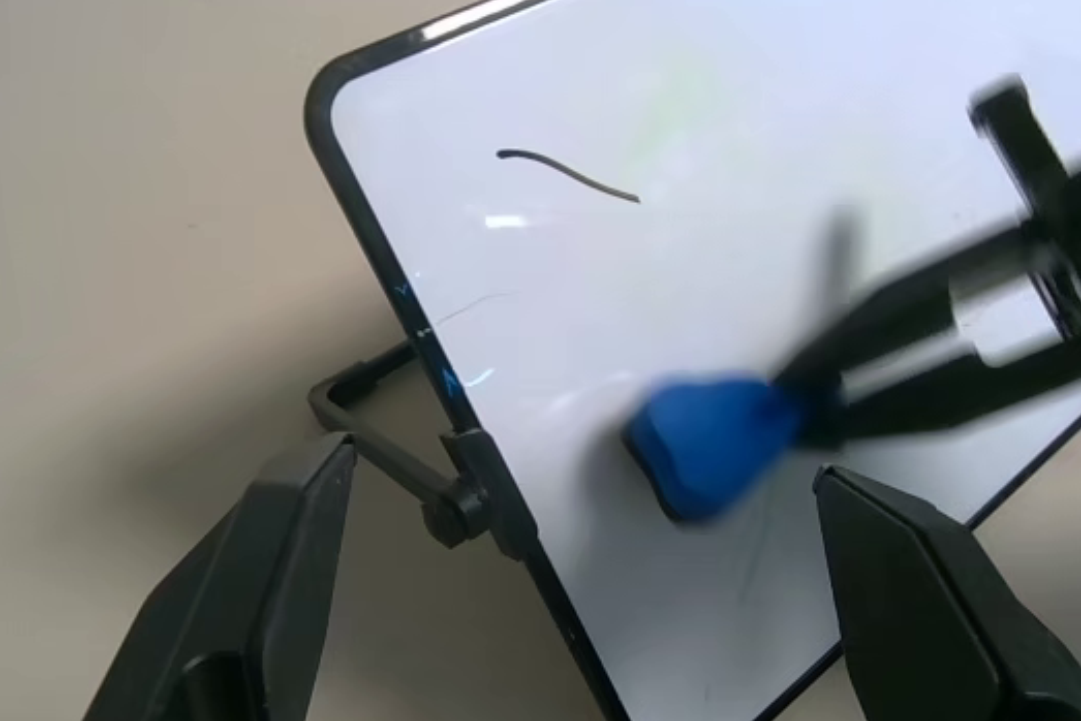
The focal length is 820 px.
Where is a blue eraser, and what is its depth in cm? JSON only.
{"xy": [705, 441], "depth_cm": 20.9}
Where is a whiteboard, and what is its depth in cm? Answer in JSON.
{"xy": [759, 89], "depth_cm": 21.6}
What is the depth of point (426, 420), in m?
0.29
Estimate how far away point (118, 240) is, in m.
0.32
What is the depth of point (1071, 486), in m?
0.30
